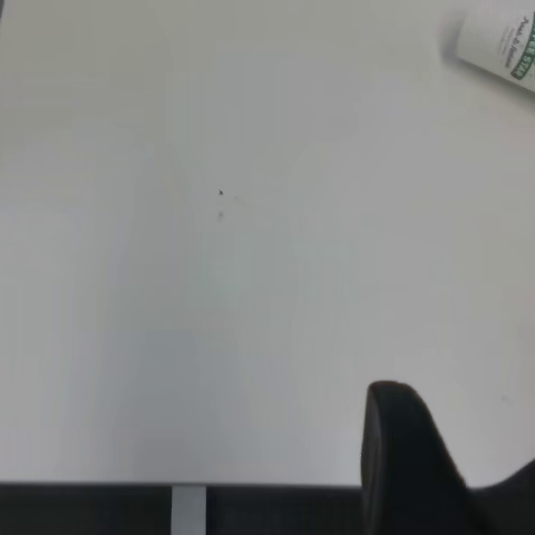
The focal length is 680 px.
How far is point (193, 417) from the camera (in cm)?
49.3
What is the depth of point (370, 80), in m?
0.61
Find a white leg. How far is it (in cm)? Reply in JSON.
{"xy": [187, 498], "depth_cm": 120.5}
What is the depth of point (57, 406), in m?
0.50
